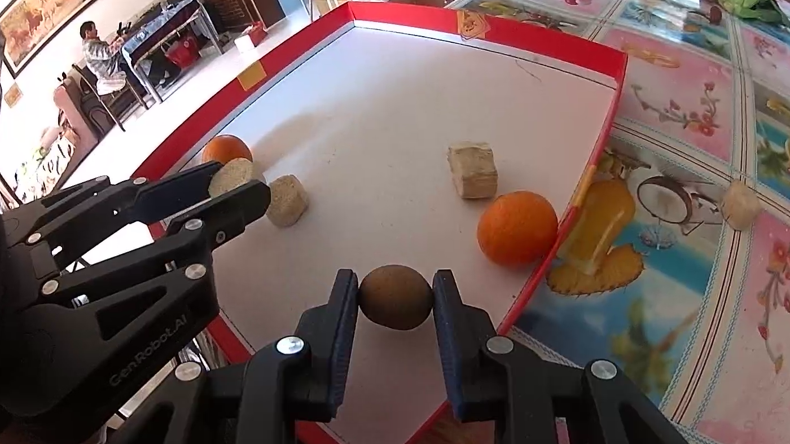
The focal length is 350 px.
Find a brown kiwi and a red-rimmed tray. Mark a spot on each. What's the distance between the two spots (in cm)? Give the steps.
Brown kiwi: pixel (396, 296), depth ≈ 11.1 cm
Red-rimmed tray: pixel (489, 36), depth ≈ 23.8 cm
Offset across the image ≈ 16.6 cm
Depth offset = 23.8 - 11.1 = 12.7 cm
Straight-line distance = √(offset across the image² + depth offset²) = √(16.6² + 12.7²) = 20.9 cm
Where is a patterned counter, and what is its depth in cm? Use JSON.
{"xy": [681, 101], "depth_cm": 17.2}
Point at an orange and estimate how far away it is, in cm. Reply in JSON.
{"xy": [227, 150], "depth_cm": 19.0}
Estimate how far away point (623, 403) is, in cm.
5.0
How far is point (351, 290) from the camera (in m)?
0.105
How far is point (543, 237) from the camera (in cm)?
11.7
